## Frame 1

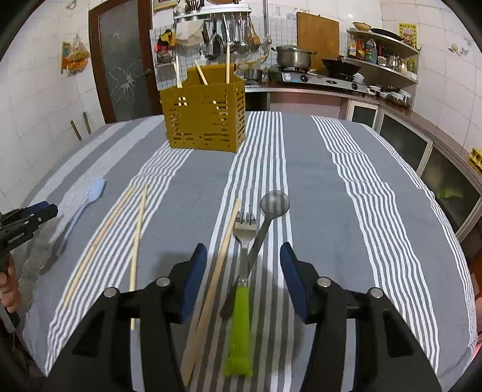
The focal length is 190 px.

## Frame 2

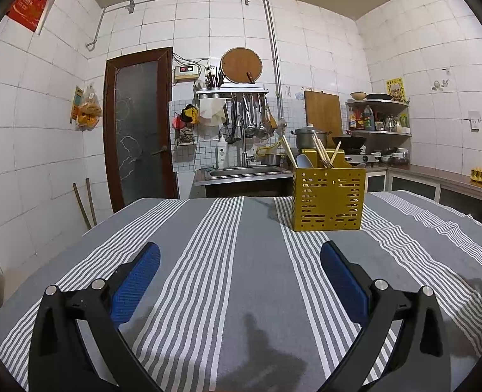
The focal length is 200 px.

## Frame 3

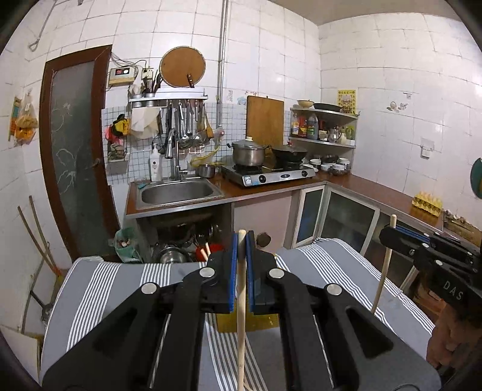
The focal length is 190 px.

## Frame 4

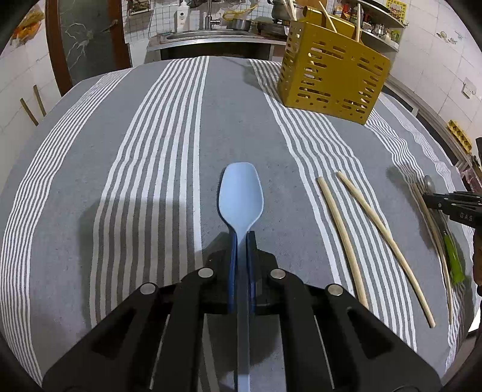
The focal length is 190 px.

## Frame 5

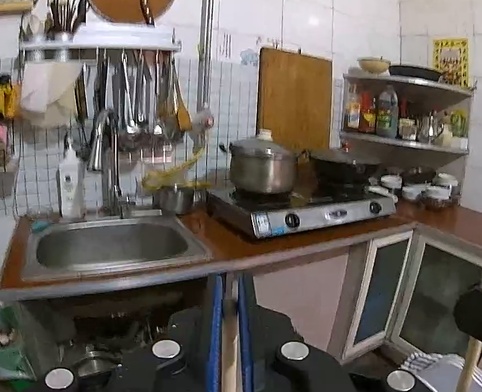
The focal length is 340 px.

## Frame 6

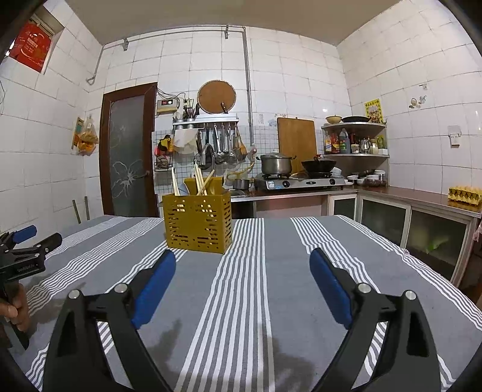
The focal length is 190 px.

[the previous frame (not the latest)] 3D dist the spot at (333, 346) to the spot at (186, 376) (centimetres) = 147.8
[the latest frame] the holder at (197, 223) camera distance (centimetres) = 39.2
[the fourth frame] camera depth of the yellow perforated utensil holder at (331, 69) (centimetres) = 18.4
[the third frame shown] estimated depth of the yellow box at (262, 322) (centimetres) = 31.7
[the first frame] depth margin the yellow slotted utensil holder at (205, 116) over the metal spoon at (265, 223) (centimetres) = 9.6
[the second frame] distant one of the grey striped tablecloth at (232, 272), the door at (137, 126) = door
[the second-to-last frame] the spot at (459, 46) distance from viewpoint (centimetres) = 150.4
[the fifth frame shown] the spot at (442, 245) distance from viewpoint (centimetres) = 120.4
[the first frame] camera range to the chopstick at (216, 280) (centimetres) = 16.3
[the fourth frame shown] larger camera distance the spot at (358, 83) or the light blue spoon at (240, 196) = spot at (358, 83)
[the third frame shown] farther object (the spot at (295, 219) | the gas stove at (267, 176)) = spot at (295, 219)
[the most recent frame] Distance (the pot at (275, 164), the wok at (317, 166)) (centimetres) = 35.9
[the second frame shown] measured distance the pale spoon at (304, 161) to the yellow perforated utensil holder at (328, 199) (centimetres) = 10.7
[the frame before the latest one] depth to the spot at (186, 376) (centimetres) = 6.9
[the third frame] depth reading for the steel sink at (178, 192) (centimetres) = 115.6
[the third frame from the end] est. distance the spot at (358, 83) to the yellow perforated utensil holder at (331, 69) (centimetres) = 4.9
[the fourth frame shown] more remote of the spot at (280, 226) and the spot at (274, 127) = spot at (274, 127)
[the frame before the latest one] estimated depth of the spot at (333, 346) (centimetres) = 134.7
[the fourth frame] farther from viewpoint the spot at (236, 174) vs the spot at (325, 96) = spot at (325, 96)
